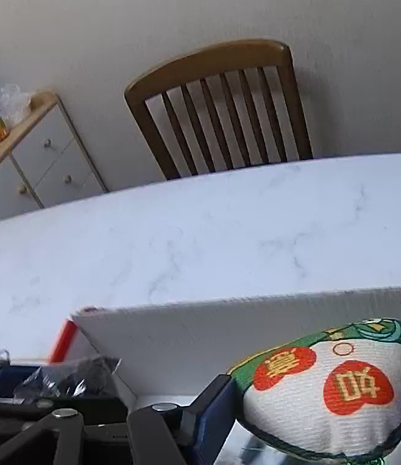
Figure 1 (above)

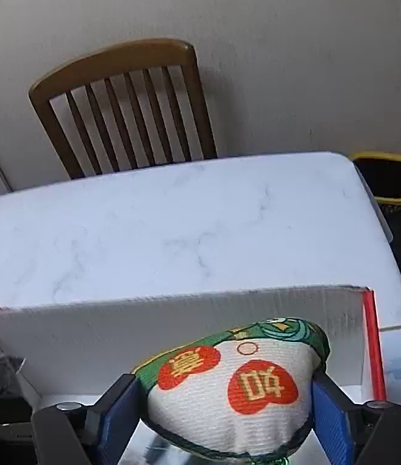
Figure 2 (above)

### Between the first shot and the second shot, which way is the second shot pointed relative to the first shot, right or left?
Right

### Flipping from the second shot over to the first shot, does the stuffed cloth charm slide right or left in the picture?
Right

